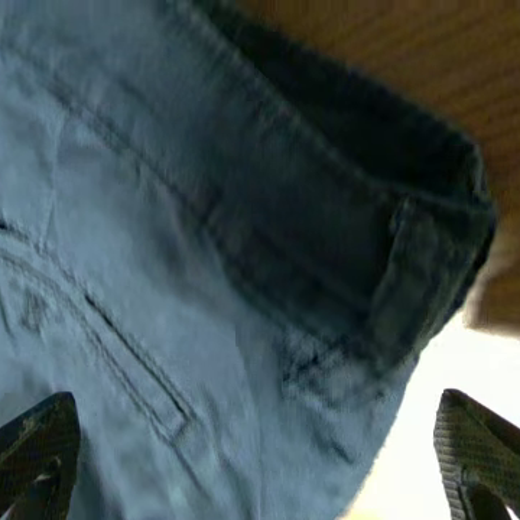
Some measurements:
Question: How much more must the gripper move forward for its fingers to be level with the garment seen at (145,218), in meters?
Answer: Approximately 0.037 m.

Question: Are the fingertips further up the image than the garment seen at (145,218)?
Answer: No.

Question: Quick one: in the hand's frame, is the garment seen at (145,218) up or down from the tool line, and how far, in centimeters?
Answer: For the arm to point straight at the garment seen at (145,218), its up/down shift in the gripper frame is 3.2 cm up.

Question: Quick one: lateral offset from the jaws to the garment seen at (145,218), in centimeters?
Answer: Roughly 2.7 cm left for the garment seen at (145,218).

